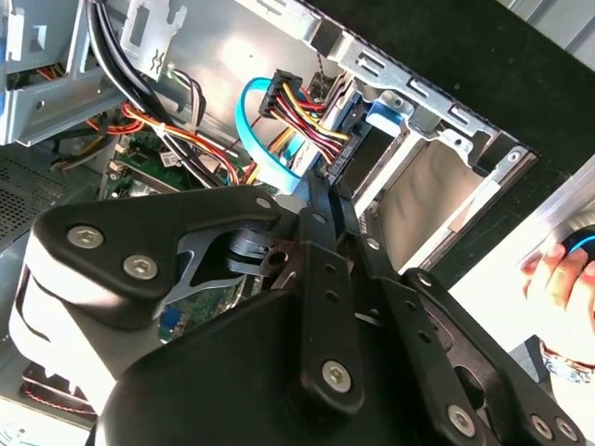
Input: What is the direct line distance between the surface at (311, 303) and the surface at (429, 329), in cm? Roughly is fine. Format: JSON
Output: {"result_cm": 3}
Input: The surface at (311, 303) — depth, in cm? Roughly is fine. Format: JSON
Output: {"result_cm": 8}
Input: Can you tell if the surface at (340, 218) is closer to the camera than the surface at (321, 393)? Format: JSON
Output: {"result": false}
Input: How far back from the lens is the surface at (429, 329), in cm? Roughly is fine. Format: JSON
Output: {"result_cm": 9}
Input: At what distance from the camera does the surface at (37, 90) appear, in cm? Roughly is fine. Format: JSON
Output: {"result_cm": 20}
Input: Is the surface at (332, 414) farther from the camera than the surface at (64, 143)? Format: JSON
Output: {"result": false}
